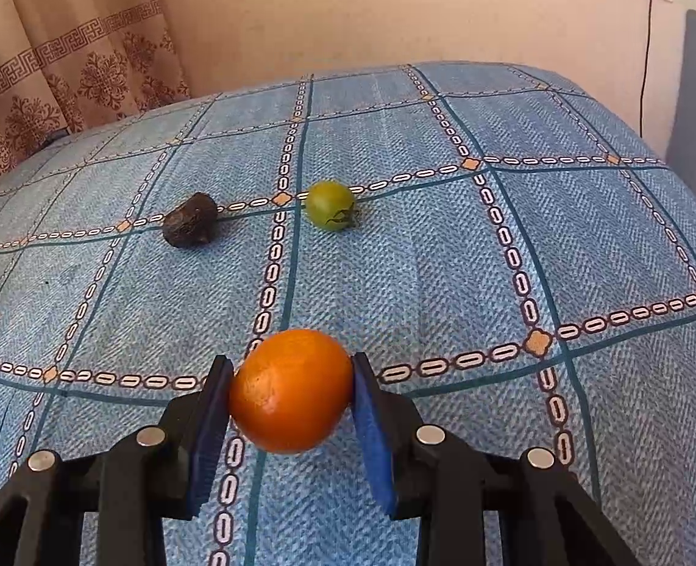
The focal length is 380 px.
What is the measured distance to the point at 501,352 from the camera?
14.7 cm

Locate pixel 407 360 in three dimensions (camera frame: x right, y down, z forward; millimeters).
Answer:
(25, 32, 152)

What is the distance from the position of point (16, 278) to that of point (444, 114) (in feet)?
1.237

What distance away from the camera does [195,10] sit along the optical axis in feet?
2.562

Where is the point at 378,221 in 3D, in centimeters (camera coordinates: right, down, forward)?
(1.8, -3.5, 21.3)

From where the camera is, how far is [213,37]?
0.847 metres

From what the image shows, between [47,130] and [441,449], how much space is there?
753 millimetres

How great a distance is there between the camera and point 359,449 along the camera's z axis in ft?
0.429

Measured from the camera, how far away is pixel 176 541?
0.351ft

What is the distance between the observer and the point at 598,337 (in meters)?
0.138

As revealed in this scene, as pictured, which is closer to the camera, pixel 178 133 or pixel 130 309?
pixel 130 309

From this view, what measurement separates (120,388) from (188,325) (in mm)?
48

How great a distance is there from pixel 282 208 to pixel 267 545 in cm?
18.8

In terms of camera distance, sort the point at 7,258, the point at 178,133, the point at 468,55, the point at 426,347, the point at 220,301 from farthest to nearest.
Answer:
1. the point at 468,55
2. the point at 178,133
3. the point at 7,258
4. the point at 220,301
5. the point at 426,347

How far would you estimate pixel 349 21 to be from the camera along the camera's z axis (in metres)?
0.828

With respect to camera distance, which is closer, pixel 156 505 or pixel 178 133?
pixel 156 505

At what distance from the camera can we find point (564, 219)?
189mm

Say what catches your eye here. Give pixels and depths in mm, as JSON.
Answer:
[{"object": "smaller smooth orange fruit", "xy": [291, 397], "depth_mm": 99}, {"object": "dark wrinkled fruit", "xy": [191, 228], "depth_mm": 203}, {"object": "green tomato", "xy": [329, 205], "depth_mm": 199}]
